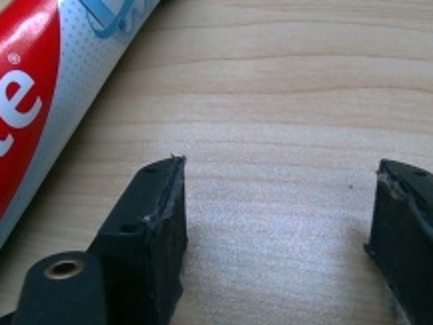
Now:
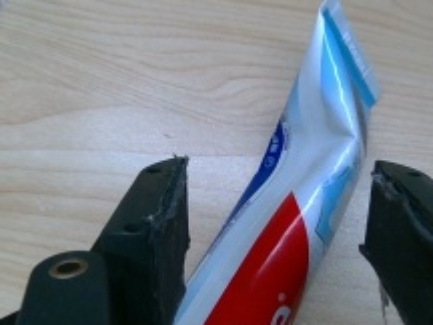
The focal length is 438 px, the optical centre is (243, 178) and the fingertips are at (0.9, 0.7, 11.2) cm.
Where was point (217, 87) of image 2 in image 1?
out of view
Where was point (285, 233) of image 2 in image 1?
[31, 13]
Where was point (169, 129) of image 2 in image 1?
out of view
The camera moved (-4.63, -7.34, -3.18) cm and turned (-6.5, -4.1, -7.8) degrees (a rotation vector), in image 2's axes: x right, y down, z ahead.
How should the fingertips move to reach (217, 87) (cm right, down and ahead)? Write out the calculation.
In image 1: out of view, so can't triangulate
Depth by eye: about 19.4 cm
Right of the camera = (x - centre x) * depth / focal length = (217 - 243) * 19.4 / 438 = -1.2 cm
Down from the camera = (y - centre y) * depth / focal length = (87 - 178) * 19.4 / 438 = -4.0 cm
Offset = (right, down, depth) - fingertips = (-1.2, -4.0, 19.4) - (0.9, 0.7, 11.2) = (-2.1, -4.7, 8.2) cm
If I closed now, would that point be between the fingertips? no
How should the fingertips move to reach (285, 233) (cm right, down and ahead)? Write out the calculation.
In image 1: (31, 13)
Lens distortion: small
Without the rotation = (31, 13) rotated by (6.5, 4.1, 7.8) degrees = (86, -67)
Parallax in y = -67 - 233 = -300 px
Pixels from centre = -67 - 178 = -245 px
Depth = (focal length * move down - pixels from centre * move ahead) / parallax = (438 * (-7.34) - (-245) * (-3.18)) / (-300) = (-3214.92 - 779.1) / (-300) = -3994.02 / (-300) = 13.3 cm
Right of the camera = (x - centre x) * depth / focal length = (285 - 243) * 13.3 / 438 = 1.3 cm
Down from the camera = (y - centre y) * depth / focal length = (233 - 178) * 13.3 / 438 = 1.7 cm
Offset = (right, down, depth) - fingertips = (1.3, 1.7, 13.3) - (0.9, 0.7, 11.2) = (0.4, 1.0, 2.1) cm
If I closed now, would that point be between the fingertips? no
